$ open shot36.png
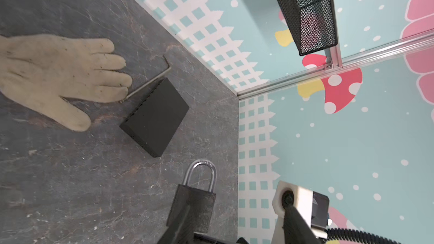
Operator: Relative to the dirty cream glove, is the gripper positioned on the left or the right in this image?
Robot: right
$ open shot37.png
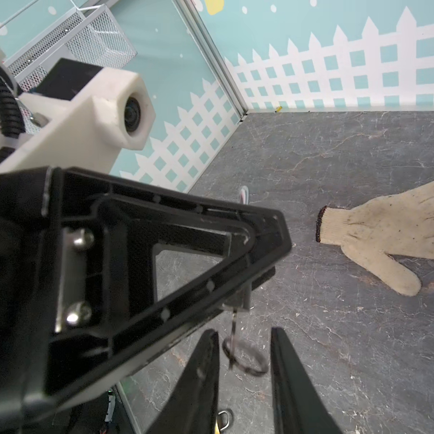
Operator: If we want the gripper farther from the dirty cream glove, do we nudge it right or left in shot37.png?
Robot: left
